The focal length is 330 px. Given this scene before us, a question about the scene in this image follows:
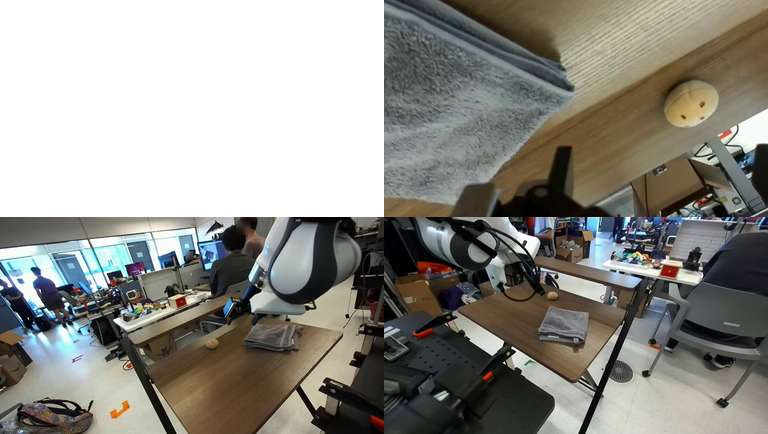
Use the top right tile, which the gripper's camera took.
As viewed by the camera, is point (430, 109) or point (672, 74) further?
point (672, 74)

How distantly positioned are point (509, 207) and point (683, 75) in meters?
0.226

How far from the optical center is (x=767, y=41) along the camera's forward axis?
0.955 ft

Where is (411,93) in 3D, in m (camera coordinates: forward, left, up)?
(0.212, 0.098, 0.009)

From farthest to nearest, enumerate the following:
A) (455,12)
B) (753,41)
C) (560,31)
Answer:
(753,41)
(560,31)
(455,12)

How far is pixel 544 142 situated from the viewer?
1.033ft

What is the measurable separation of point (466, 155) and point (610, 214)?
206 mm

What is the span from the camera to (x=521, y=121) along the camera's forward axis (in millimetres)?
254

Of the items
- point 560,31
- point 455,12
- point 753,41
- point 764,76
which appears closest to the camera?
point 455,12

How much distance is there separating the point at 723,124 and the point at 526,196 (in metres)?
0.324

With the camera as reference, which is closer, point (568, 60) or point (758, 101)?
point (568, 60)

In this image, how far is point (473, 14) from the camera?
209mm

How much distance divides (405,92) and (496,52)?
0.196ft

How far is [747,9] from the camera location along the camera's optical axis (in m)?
0.259

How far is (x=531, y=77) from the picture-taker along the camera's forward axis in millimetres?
214

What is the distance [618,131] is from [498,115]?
129mm

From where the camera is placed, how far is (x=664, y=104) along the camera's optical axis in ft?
1.043

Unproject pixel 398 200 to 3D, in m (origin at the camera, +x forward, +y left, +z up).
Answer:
(0.323, 0.162, -0.086)

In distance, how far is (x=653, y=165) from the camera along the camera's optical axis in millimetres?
399

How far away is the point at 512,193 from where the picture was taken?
363mm

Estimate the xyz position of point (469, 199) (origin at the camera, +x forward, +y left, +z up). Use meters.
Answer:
(0.109, 0.033, -0.029)

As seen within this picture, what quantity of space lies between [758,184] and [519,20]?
167mm
